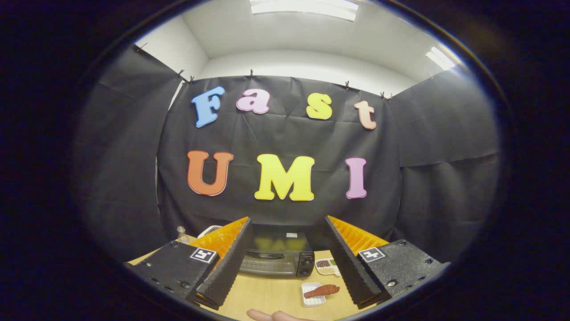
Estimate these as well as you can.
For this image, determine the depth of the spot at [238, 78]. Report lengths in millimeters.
898 millimeters
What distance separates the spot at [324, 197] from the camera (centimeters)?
81.1 centimeters
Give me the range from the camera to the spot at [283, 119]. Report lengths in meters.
0.882 meters
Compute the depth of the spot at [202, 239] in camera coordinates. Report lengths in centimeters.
8.2 centimeters
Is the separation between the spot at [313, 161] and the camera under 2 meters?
yes
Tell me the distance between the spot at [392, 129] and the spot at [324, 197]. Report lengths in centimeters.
81.7 centimeters
